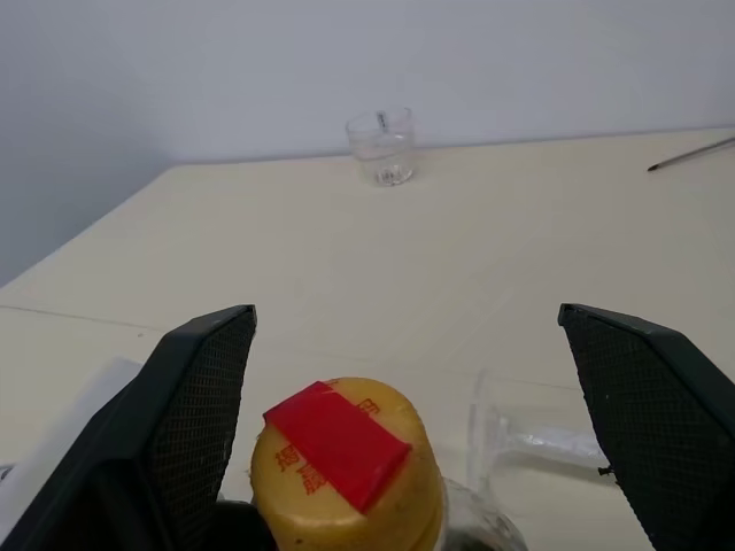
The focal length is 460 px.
viewer distance to the spot at (x=397, y=474) ... 7.5 centimeters.
the yellow cap @ (x=343, y=465)–the spot at (x=206, y=451) distance ... 2.3 centimeters.
3D distance between the spot at (x=385, y=445) and the spot at (x=660, y=372) ... 4.5 centimeters.
camera-to-spot at (x=412, y=137) distance ... 57.6 centimeters.
the yellow cap @ (x=343, y=465) observed depth ... 7.7 centimeters.
the spot at (x=206, y=451) z-depth ... 7.2 centimeters.
